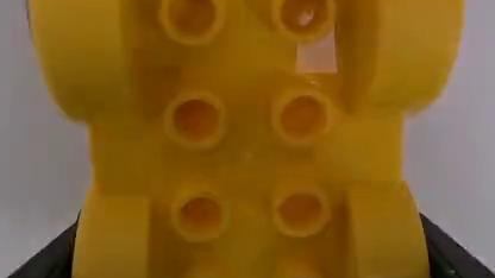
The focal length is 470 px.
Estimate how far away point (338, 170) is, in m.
0.078
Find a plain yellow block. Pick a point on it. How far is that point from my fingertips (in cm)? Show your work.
Where the fingertips would meet: at (250, 239), depth ≈ 9.5 cm
Plain yellow block: at (246, 1), depth ≈ 7.1 cm
Ahead = object depth - fingertip depth = 7.1 - 9.5 = -2.4 cm
Right of the fingertips ≈ -0.1 cm
Down from the fingertips ≈ -4.5 cm
Straight-line distance = √(ahead² + right² + down²) = √((-2.4)² + (-0.1)² + (-4.5)²) = 5.1 cm
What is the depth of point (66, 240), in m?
0.077
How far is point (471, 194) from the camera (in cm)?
12.5
